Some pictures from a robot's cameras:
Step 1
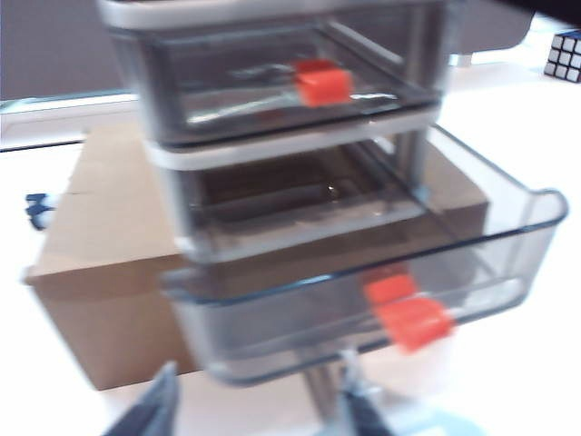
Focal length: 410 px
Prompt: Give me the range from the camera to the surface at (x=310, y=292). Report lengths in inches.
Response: 5.3

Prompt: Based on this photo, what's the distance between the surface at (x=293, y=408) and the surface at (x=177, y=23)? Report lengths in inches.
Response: 7.8

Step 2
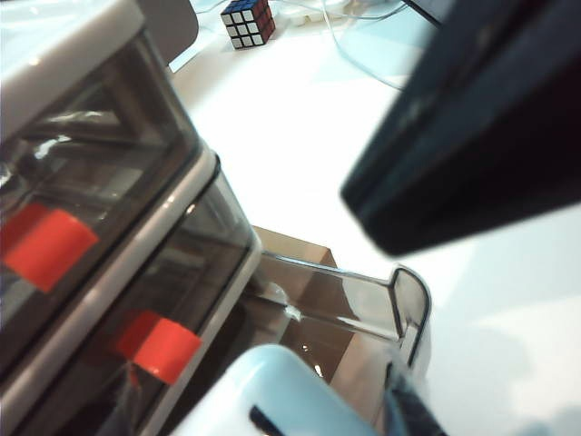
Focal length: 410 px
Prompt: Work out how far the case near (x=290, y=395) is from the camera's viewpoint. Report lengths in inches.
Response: 3.6

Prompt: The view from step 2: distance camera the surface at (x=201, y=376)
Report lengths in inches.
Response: 6.9

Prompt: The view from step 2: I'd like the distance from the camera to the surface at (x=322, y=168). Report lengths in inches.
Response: 16.5

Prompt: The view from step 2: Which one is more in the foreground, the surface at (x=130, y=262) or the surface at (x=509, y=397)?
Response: surface at (x=130, y=262)

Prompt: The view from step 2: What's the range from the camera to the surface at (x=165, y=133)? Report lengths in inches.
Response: 5.2

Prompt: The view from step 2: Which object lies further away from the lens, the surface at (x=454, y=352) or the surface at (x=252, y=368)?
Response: surface at (x=454, y=352)

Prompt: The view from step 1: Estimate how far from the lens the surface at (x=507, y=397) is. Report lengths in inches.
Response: 9.2

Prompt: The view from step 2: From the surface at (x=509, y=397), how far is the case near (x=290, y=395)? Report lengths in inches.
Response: 8.0

